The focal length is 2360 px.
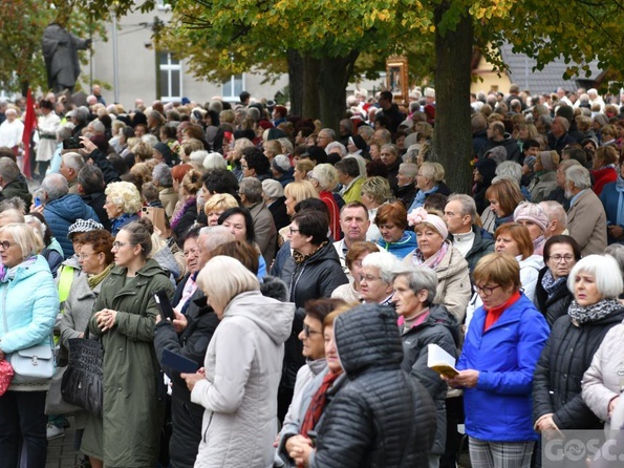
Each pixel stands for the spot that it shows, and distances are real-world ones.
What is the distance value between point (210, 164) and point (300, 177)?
1294 mm

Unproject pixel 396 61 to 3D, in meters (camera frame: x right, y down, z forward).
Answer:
(1.99, -4.05, 55.38)

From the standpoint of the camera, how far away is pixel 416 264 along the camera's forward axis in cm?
1549

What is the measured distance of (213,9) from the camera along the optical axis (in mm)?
27185

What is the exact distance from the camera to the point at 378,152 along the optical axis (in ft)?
103

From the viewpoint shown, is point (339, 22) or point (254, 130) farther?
point (254, 130)

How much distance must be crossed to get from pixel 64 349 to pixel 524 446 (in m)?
4.34

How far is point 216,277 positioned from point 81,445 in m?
4.19

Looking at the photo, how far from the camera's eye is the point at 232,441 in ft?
39.2

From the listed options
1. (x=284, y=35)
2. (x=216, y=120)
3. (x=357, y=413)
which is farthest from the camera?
(x=216, y=120)

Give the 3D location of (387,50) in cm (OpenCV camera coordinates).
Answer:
(125, -302, 3888)

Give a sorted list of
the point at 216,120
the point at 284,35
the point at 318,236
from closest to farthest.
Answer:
the point at 318,236, the point at 284,35, the point at 216,120

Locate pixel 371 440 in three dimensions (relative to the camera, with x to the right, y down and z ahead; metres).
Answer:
(0.23, 0.79, 9.05)

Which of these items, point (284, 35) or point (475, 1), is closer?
point (475, 1)

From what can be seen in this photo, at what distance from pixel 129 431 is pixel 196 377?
2.83m

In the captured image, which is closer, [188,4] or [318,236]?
[318,236]

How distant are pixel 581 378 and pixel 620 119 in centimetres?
3413

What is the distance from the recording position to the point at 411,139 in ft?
116

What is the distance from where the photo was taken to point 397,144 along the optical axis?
3641cm

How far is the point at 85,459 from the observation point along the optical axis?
17.5 meters

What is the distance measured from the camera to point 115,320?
14895mm

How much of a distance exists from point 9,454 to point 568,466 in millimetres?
5318

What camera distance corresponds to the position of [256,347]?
466 inches
